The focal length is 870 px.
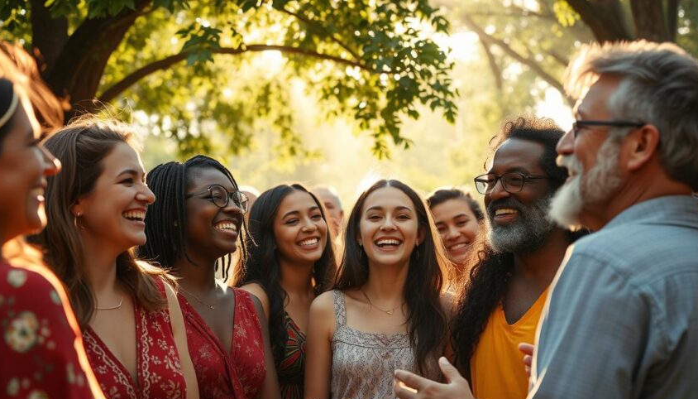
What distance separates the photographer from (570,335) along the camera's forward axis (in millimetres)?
2437

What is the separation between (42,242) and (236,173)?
2744 inches

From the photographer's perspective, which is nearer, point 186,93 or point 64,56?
point 64,56

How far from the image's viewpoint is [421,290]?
16.9 ft

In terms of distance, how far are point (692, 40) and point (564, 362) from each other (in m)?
18.6

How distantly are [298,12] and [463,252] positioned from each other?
4.71 meters

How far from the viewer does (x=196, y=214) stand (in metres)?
5.11

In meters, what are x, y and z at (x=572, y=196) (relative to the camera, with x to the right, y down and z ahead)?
(0.74, -0.01, 2.84)

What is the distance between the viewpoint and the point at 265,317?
5.28 metres

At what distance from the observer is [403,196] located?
5.37 m

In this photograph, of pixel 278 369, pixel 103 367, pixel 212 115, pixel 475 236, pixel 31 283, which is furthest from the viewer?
pixel 212 115

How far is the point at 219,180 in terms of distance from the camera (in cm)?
525

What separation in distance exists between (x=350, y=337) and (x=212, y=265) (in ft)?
3.10

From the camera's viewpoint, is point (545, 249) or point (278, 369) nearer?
point (545, 249)

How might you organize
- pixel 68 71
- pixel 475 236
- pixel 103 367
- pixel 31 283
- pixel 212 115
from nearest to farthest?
1. pixel 31 283
2. pixel 103 367
3. pixel 475 236
4. pixel 68 71
5. pixel 212 115

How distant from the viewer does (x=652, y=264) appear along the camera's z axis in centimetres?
247

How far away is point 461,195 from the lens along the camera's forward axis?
7329 millimetres

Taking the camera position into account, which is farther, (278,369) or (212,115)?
(212,115)

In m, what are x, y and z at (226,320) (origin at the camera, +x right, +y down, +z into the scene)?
(-0.69, 0.68, 4.87)

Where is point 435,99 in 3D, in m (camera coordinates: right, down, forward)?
(0.91, -1.05, 9.15)

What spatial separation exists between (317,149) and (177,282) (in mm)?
10439

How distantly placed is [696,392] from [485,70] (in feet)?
112

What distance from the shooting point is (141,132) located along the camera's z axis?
4.87m
